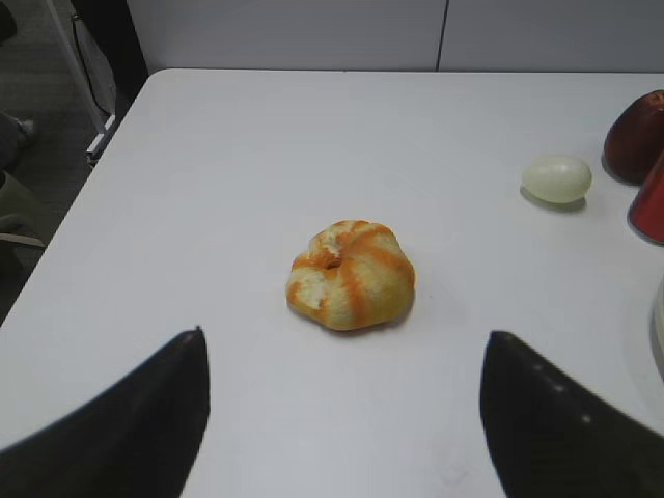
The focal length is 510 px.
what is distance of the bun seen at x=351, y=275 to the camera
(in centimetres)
The bun seen at x=351, y=275 sits about 40.1 cm away.
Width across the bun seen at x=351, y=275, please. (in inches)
4.1 in or so.
